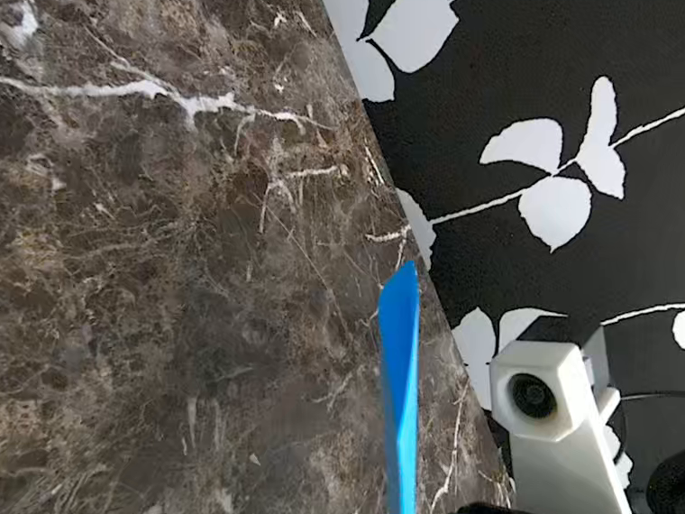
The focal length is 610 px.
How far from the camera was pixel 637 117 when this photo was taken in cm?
60.6

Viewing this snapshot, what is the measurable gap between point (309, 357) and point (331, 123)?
0.732 feet

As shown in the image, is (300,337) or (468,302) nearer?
(300,337)

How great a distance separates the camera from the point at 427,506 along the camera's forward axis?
18.89 inches

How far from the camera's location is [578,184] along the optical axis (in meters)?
0.646

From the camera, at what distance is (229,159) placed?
391 mm

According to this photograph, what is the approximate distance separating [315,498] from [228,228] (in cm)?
15.8

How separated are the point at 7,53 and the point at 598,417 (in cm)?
27.5

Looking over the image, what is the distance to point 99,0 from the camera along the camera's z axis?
1.101 ft

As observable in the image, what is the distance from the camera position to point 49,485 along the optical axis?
0.753 ft

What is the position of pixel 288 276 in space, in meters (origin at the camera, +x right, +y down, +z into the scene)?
(-0.033, 0.013, 0.407)

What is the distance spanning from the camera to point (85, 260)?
27.6 centimetres

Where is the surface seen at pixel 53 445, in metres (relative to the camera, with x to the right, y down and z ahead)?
(-0.105, 0.066, 0.235)

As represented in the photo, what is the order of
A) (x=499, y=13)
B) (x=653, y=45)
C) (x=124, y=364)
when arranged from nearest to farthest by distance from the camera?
(x=124, y=364), (x=653, y=45), (x=499, y=13)

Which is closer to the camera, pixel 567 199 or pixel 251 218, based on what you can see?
pixel 251 218

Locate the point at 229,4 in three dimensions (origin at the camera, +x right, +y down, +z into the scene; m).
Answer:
(-0.076, -0.165, 0.449)

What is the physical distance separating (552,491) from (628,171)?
19.26 inches

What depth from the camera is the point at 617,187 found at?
0.630m

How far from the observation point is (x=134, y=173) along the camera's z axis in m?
0.318

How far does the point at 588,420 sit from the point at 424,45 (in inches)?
21.03

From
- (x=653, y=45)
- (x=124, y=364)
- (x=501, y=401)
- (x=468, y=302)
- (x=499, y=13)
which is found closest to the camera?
(x=501, y=401)

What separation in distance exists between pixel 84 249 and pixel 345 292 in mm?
225

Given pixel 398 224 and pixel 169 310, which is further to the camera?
pixel 398 224
